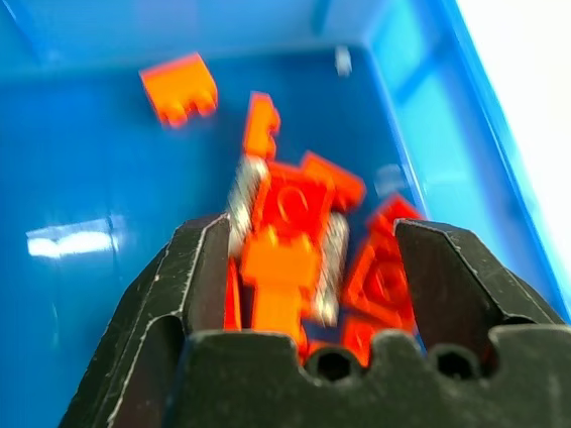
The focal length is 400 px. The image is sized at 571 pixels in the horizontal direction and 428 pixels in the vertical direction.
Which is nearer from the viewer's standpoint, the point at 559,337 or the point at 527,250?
the point at 559,337

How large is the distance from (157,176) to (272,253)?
2.63 inches

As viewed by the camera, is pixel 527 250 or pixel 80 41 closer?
pixel 527 250

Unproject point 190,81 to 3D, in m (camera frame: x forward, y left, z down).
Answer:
(0.186, 0.045, -0.062)

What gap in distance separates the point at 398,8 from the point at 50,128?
0.171 m

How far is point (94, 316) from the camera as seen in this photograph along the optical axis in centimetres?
15.8

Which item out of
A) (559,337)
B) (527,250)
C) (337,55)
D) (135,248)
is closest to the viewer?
(559,337)

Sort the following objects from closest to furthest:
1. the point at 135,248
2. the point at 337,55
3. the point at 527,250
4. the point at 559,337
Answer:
the point at 559,337 → the point at 527,250 → the point at 135,248 → the point at 337,55

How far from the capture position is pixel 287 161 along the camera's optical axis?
19.2 cm

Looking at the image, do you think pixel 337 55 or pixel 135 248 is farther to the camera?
pixel 337 55

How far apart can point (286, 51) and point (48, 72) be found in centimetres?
11.6

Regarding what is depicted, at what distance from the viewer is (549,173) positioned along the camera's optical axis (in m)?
0.204

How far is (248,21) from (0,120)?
0.123 m

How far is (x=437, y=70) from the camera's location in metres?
0.168

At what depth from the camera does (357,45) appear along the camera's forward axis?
220 mm

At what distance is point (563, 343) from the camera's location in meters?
0.060

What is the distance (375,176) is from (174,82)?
0.106 metres

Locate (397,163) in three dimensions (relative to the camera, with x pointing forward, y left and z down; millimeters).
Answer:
(201, -57, -26)

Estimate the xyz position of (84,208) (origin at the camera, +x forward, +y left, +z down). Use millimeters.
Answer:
(172, 87, -2)

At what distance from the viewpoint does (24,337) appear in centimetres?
15.2

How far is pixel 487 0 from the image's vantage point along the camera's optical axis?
0.233m

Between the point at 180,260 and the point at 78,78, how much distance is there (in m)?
0.158

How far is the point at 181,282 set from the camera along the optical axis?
6.9 cm
